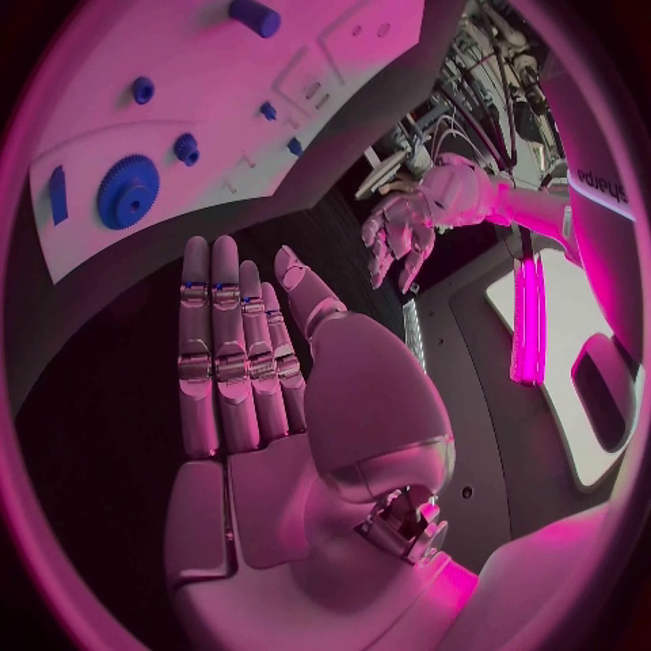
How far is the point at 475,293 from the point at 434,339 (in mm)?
784

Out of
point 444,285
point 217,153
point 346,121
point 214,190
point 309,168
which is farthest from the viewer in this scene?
point 444,285

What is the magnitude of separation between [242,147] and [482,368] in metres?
2.04

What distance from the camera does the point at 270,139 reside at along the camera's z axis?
202 millimetres

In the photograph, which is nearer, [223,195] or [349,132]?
[223,195]

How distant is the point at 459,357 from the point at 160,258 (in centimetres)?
220.9

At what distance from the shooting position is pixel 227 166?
18.5 cm

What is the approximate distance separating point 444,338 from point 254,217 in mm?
2235

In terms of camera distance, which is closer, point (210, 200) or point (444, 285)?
point (210, 200)

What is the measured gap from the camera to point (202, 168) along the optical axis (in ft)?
0.51

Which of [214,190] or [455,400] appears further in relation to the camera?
[455,400]

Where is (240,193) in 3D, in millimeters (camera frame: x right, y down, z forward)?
(-133, -177, 260)

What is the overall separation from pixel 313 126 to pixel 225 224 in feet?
0.73

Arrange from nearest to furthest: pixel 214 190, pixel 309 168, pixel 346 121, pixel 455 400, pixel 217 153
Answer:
pixel 217 153 → pixel 214 190 → pixel 346 121 → pixel 309 168 → pixel 455 400

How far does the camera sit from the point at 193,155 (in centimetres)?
11.3

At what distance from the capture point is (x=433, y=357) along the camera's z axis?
1847mm

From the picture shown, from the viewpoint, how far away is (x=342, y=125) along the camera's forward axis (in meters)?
0.30

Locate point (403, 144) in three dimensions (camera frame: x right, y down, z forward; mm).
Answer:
(709, -1231, 1171)

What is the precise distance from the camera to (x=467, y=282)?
2.08 m

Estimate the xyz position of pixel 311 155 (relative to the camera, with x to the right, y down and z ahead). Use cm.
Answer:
(-1.9, -29.8, 33.5)

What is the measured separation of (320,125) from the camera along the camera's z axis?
252 millimetres

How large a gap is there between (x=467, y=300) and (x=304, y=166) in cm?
248.7

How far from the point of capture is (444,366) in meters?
1.66
